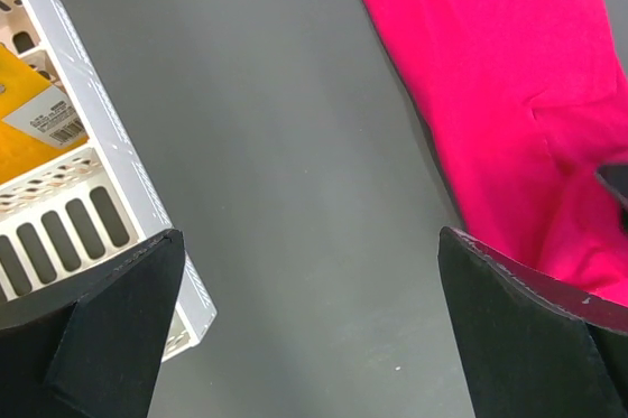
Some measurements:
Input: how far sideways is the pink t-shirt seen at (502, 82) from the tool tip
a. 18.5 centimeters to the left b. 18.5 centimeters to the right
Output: b.
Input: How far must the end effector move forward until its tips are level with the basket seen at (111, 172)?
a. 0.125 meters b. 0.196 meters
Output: a.
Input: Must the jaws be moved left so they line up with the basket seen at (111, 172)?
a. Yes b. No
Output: a.
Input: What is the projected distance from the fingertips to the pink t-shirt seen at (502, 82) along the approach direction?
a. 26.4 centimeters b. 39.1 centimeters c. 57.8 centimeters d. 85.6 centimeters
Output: a.
